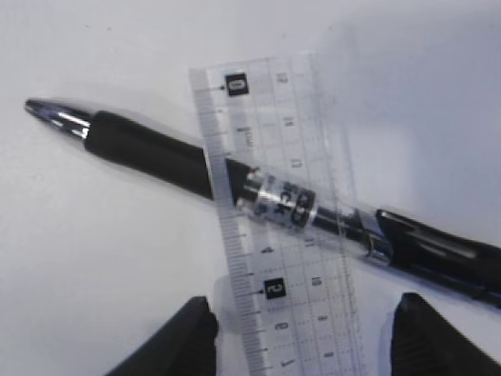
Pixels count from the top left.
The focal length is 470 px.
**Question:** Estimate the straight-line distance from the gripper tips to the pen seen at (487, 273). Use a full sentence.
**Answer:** From the end effector fingertips to the pen seen at (487, 273) it is 5.1 cm.

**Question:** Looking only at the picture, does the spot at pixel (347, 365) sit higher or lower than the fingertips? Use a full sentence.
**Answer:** The spot at pixel (347, 365) is lower in the picture.

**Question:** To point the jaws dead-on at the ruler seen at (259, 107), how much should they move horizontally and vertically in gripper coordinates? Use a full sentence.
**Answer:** In the gripper frame, pointing the fingers straight at the ruler seen at (259, 107) calls for a shift of 1.1 cm left and 4.7 cm up.

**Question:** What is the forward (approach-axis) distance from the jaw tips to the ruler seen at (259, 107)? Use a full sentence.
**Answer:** Measured along the approach axis, the fingertips are short of the ruler seen at (259, 107) by 2.5 cm.

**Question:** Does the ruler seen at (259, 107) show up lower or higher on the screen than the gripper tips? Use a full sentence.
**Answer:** In the picture, the ruler seen at (259, 107) appears higher than the gripper tips.

